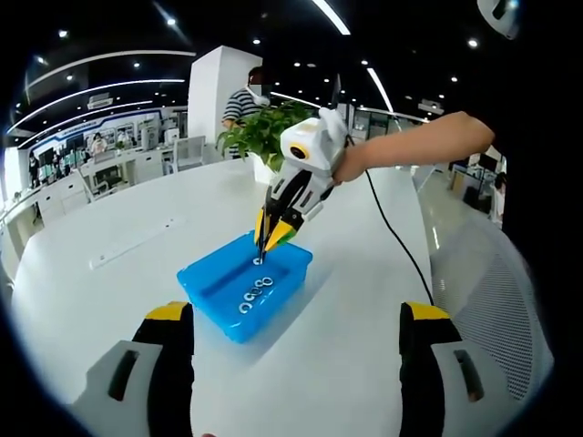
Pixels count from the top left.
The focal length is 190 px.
The depth at the container near 209,282 is 26 cm.
The image puts the spot at 425,299 at a depth of 26 cm.
Measured from the camera, the spot at 192,89 is 274 cm away.
